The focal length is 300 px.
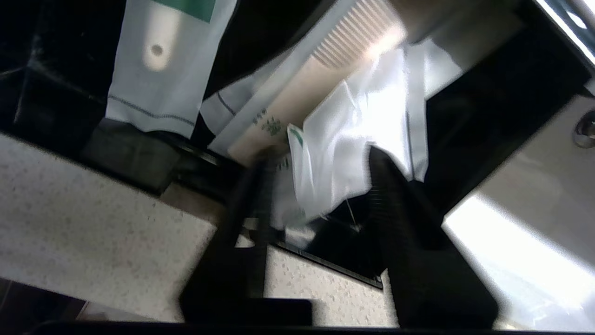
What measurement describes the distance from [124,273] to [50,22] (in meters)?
0.159

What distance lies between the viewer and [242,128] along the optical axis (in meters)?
0.144

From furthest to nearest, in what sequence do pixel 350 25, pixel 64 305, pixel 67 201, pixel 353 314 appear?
pixel 353 314, pixel 64 305, pixel 67 201, pixel 350 25

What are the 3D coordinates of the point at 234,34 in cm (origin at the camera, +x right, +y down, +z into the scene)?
(-2.8, -6.0, 13.4)

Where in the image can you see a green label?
[193,7]

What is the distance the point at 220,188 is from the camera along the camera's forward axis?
0.501 feet

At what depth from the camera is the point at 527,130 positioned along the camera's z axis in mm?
129

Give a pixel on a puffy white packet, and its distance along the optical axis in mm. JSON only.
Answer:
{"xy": [353, 130], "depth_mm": 127}

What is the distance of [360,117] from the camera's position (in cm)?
12.6

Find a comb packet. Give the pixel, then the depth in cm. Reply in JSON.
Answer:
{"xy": [297, 93], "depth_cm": 13.5}

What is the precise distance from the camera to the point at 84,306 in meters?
0.217

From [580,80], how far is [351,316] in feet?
0.740

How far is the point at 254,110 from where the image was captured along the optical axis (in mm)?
139

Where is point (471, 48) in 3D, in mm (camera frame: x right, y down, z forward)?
(75, -53, 131)

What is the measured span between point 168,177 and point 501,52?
15.7 cm

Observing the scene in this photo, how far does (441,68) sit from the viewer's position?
0.136m

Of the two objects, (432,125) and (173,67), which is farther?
(432,125)

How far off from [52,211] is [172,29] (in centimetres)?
14.0

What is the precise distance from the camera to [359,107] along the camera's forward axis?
124mm

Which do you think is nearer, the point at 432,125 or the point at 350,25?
the point at 350,25
